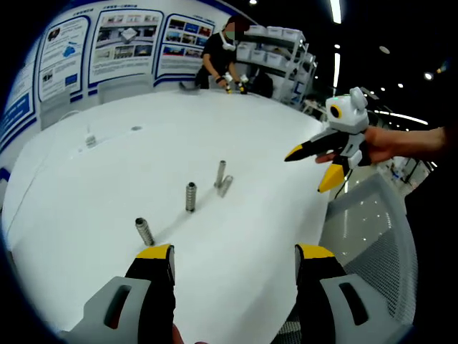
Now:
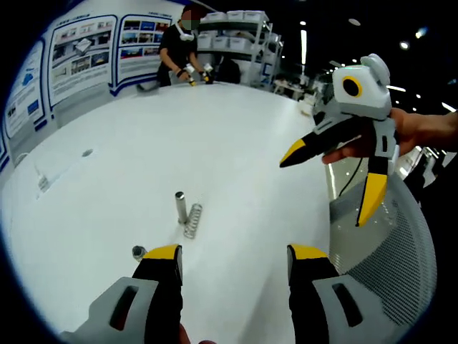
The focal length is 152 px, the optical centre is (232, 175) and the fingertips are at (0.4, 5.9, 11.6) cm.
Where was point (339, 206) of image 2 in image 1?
[335, 206]
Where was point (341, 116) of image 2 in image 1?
[331, 131]
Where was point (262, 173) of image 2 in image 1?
[273, 175]
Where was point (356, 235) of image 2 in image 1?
[348, 234]
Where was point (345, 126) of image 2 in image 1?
[332, 138]
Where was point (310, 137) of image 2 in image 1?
[307, 143]
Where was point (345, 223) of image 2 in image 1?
[337, 221]
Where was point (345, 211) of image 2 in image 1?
[339, 210]
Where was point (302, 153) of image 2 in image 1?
[299, 154]
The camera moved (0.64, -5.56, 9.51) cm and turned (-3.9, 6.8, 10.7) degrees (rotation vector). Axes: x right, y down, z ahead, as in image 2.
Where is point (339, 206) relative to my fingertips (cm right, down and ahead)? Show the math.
In image 1: (335, 206)
Lens distortion: too large to triangulate
Depth ≈ 26.1 cm
Right of the camera ≈ 22.9 cm
Down from the camera ≈ 6.4 cm
From the fingertips = (right, down, depth) − fingertips = (22.9, 6.4, 26.1) − (0.4, 5.9, 11.6) = (22.5, 0.5, 14.5) cm
Between the fingers? no
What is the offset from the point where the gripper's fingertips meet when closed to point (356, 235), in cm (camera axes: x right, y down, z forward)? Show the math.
In image 1: (348, 234)
Lens distortion: too large to triangulate
Depth ≈ 19.5 cm
Right of the camera ≈ 22.9 cm
Down from the camera ≈ 11.0 cm
From the fingertips = (right, down, depth) − fingertips = (22.9, 11.0, 19.5) − (0.4, 5.9, 11.6) = (22.5, 5.1, 7.9) cm
Between the fingers? no
